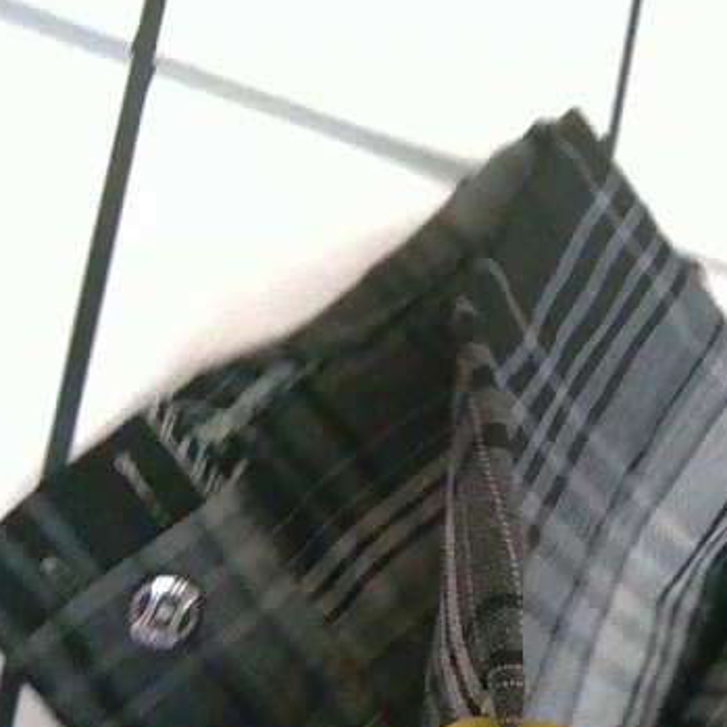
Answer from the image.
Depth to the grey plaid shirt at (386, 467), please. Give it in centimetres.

Approx. 16.5 cm

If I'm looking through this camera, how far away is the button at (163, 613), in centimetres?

Approx. 15.1 cm

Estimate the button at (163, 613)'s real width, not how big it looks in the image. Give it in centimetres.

Approx. 1.2 cm

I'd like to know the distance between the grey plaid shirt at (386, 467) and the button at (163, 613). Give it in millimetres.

Approx. 50 mm

